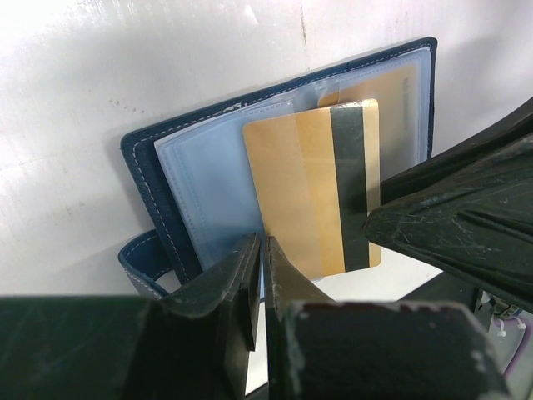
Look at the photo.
(1) 1.2 in forward along the gripper axis — would that still leave it short of the card holder at pixel 304,92?
(A) No
(B) Yes
Solution: B
(2) Robot, is the gold dark-striped card at pixel 313,158 under 2.9 in from your finger tips?
(A) No
(B) Yes
Solution: B
(3) Operator question: is the card holder at pixel 304,92 to the gripper's left in this view?
(A) Yes
(B) No
Solution: B
